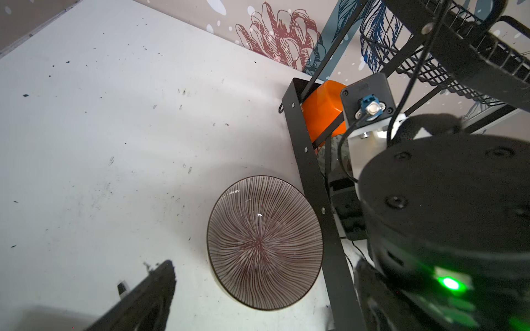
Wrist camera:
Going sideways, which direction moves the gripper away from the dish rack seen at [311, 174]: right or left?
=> left
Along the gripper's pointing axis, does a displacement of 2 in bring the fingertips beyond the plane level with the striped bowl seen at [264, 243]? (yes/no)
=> No.
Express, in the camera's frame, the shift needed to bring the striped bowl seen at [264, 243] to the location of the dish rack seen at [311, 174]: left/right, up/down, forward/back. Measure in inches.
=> 2.9 to the right, 2.8 up, 2.9 forward
